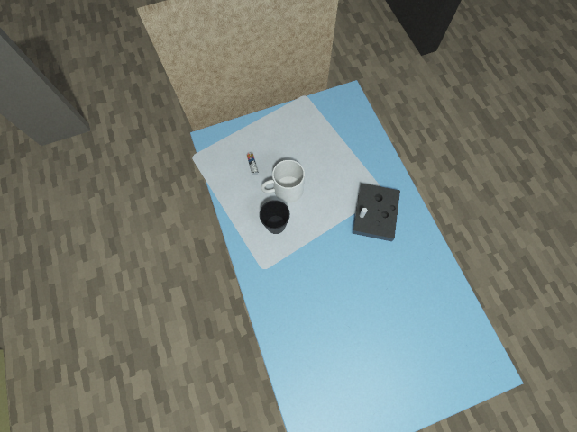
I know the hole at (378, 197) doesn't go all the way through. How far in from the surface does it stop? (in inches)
0.9
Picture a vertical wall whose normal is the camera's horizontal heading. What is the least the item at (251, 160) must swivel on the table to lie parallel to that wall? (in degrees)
74
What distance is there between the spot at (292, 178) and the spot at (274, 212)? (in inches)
5.0
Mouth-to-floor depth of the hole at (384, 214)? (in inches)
0.6
